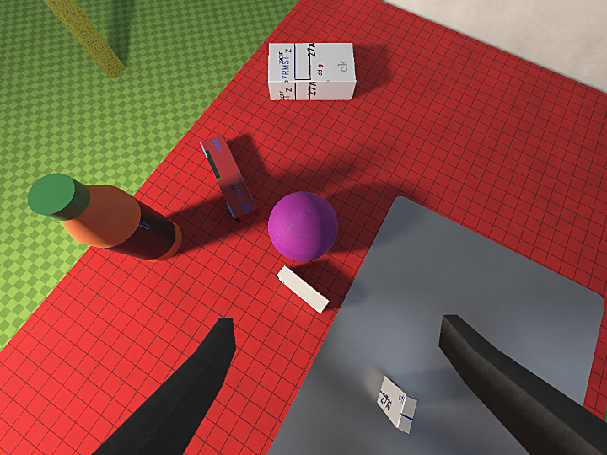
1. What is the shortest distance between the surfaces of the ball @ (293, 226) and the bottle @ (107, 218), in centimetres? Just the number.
10.6
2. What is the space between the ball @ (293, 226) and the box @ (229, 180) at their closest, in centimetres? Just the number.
2.4
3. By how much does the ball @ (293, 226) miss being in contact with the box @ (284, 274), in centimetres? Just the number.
0.8
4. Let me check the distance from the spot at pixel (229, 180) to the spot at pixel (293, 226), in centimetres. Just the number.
11.6
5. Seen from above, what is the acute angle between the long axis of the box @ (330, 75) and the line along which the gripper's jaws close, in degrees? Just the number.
0
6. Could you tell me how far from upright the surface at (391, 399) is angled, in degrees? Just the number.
0
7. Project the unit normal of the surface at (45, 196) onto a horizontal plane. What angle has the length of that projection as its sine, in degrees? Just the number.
0
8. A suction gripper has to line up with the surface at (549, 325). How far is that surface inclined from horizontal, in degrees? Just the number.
0
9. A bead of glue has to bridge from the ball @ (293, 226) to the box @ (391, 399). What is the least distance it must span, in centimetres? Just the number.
13.4
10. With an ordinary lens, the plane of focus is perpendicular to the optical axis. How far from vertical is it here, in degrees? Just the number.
74
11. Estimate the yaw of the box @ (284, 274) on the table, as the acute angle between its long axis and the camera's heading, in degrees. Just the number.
54
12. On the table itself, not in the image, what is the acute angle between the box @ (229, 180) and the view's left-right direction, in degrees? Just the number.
64
